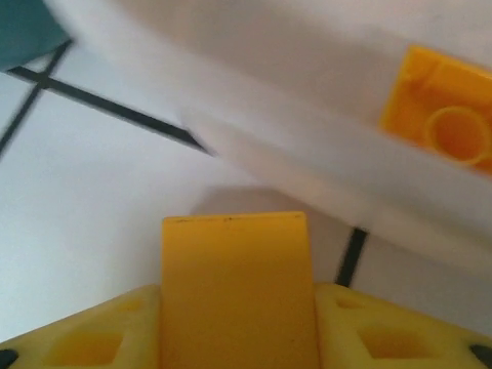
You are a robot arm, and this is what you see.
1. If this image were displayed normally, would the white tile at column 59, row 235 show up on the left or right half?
left
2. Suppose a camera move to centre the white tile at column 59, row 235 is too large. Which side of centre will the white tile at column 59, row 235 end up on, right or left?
right
